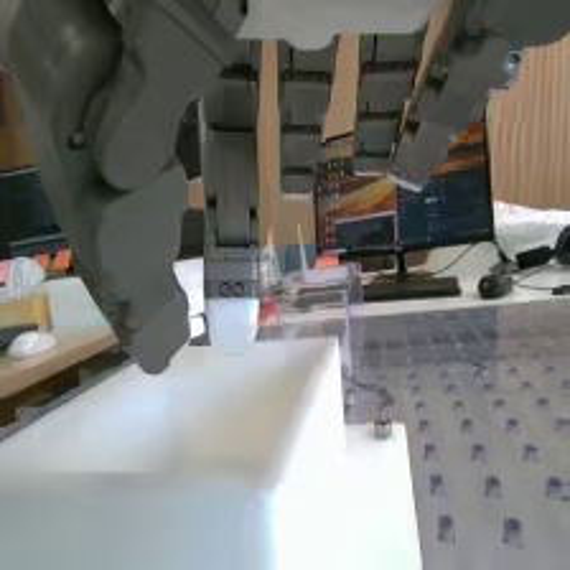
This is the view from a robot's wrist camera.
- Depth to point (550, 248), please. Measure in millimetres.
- About 1025 mm.
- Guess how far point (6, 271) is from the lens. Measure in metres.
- About 1.565 m.
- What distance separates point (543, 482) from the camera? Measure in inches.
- About 6.1 in.
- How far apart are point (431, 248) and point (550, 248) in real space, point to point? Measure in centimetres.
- About 35.2 cm.
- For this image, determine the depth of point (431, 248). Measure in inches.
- About 40.9 in.
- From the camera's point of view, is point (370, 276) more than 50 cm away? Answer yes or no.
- Yes.
